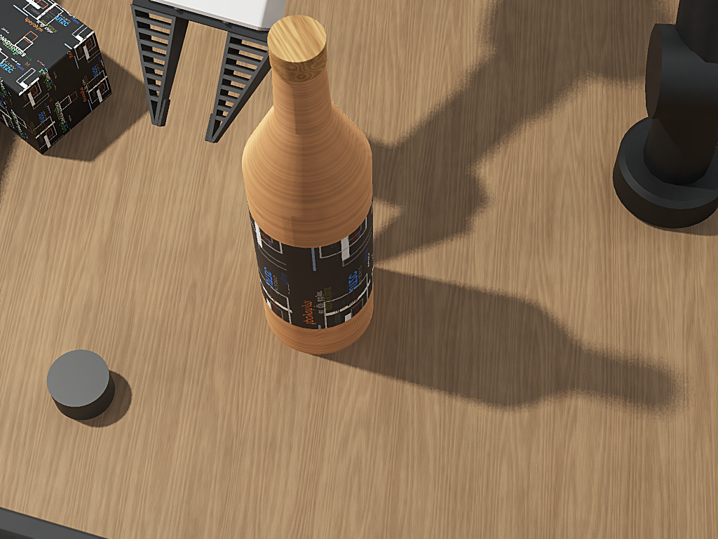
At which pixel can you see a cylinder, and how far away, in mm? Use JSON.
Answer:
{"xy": [80, 384], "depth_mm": 925}

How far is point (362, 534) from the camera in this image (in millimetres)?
898

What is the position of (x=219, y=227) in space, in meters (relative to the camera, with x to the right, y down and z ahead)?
(-0.100, -0.030, 1.007)

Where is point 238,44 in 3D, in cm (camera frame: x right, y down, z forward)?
(-7.5, -13.9, 86.4)

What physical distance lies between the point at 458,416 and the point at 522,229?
0.152 metres

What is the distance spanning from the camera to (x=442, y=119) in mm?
1049

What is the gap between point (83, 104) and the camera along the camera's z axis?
104.1cm

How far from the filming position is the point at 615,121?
1046mm

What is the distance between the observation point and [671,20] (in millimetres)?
1090

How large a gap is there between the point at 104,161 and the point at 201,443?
0.238 metres

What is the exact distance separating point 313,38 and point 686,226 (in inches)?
15.52

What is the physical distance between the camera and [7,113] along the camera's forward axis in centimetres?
102.4

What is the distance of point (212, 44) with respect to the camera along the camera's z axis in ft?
3.560

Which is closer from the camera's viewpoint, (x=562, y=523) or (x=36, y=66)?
(x=562, y=523)

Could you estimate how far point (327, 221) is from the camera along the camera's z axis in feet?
2.634

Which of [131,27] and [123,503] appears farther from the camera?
[131,27]

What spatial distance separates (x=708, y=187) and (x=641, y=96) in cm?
11.3

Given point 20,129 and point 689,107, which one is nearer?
point 689,107
